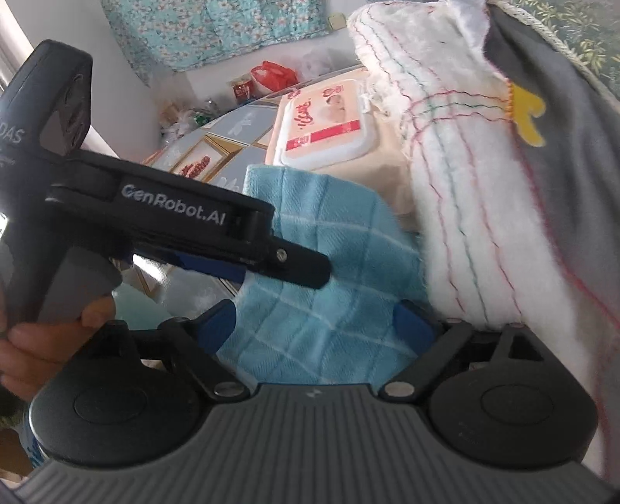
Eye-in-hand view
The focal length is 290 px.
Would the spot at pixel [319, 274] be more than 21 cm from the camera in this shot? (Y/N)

N

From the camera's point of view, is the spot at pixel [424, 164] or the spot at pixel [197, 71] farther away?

The spot at pixel [197, 71] is deeper.

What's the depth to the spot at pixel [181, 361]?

About 6.8 cm from the camera.

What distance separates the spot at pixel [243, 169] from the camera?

It's 31.1 cm away.

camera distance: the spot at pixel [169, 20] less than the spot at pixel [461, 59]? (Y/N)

N

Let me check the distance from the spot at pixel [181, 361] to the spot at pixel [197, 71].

188.3 cm or so.

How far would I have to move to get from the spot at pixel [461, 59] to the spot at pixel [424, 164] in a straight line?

Straight line: 10.7 cm.

